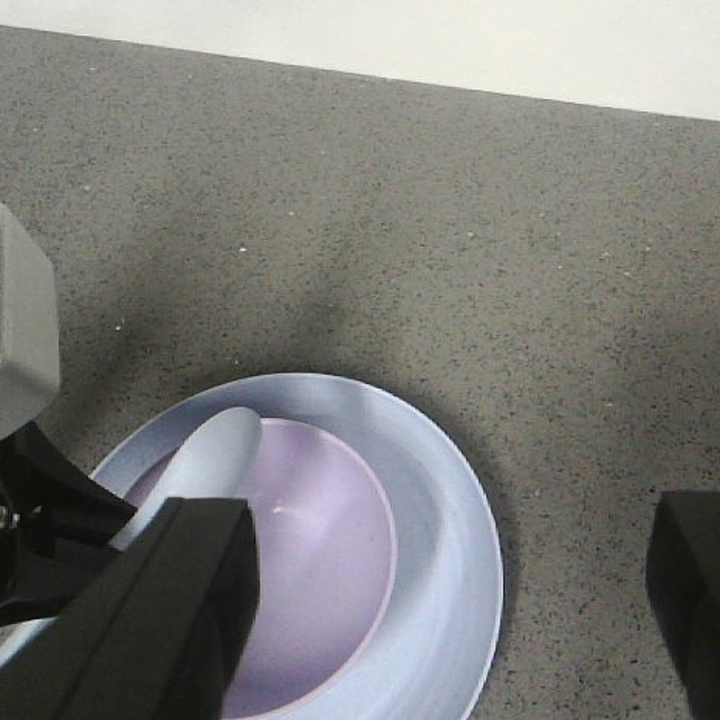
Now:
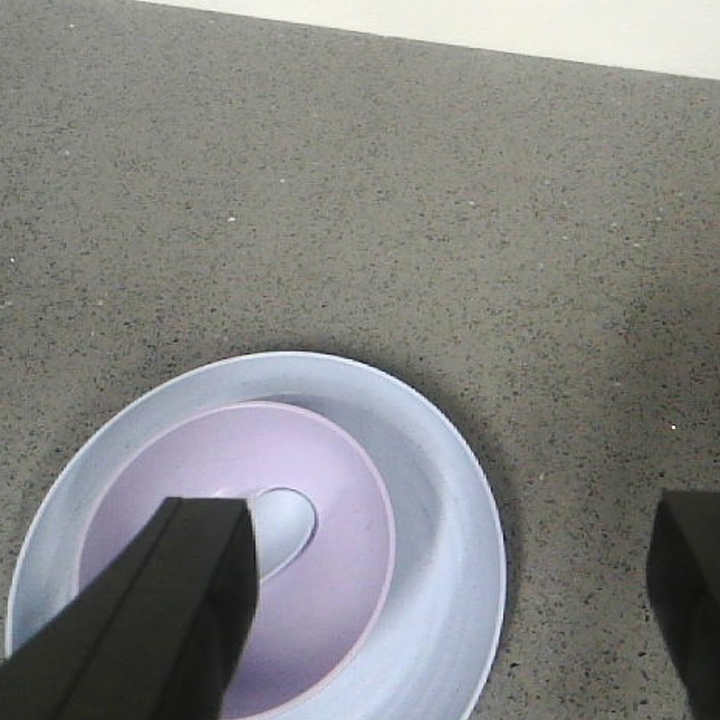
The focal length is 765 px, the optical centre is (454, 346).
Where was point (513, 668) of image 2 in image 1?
[510, 675]
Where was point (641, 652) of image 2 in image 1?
[633, 660]
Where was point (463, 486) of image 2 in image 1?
[462, 500]
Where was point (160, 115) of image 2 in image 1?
[175, 152]
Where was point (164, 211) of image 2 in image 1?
[179, 242]
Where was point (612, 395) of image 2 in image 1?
[604, 415]
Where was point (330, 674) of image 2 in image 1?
[336, 674]
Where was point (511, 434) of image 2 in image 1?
[509, 452]
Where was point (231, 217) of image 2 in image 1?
[242, 248]
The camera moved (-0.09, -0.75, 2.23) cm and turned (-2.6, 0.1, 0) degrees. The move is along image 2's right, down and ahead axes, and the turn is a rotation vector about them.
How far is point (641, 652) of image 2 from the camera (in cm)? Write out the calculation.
Match in image 1: (633, 660)
Lens distortion: small
Corrected for the turn = (633, 660) rotated by (2.6, -0.1, 0) degrees = (629, 620)
Parallax in y = 620 - 652 = -32 px
Pixels from centre = 620 - 346 = 274 px
Depth = (focal length * move down - pixels from centre * move ahead) / parallax = (765 * (-0.75) - 274 * 2.23) / (-32) = (-573.75 - 611.02) / (-32) = -1184.77 / (-32) = 37.0 cm
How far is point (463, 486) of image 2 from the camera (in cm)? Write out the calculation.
Match in image 1: (462, 500)
Lens distortion: small
Corrected for the turn = (462, 500) rotated by (2.6, -0.1, 0) degrees = (461, 464)
Parallax in y = 464 - 486 = -22 px
Pixels from centre = 464 - 346 = 118 px
Depth = (focal length * move down - pixels from centre * move ahead) / parallax = (765 * (-0.75) - 118 * 2.23) / (-22) = (-573.75 - 263.14) / (-22) = -836.89 / (-22) = 38.0 cm
